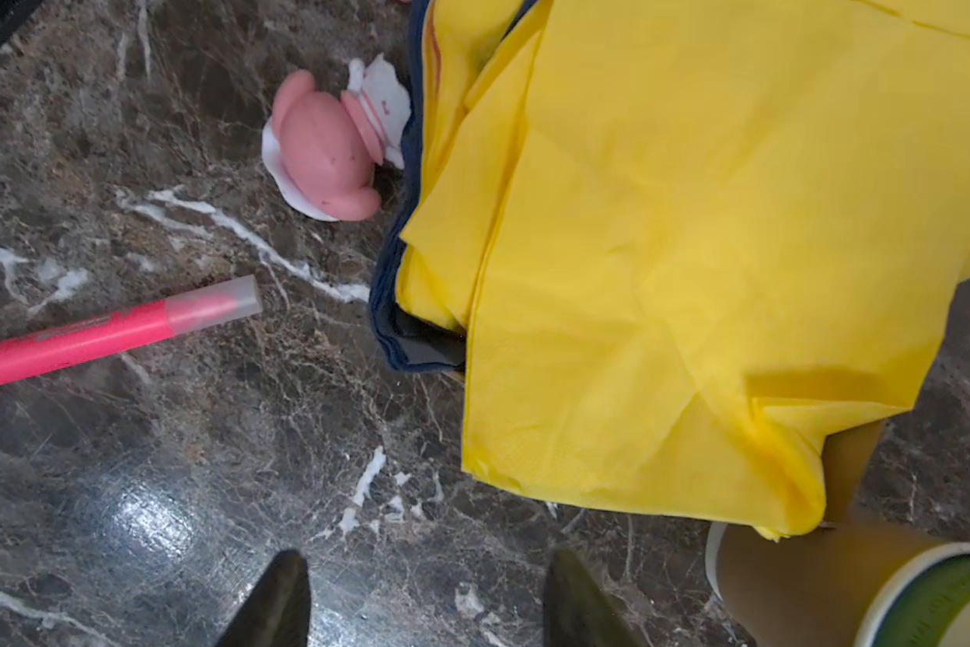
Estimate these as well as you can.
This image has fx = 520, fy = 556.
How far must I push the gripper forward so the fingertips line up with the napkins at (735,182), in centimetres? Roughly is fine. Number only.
14
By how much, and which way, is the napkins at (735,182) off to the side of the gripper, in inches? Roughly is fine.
5 to the right
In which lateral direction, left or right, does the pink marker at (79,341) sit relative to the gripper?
left
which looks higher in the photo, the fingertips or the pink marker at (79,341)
the pink marker at (79,341)
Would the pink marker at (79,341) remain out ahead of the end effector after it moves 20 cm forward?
no
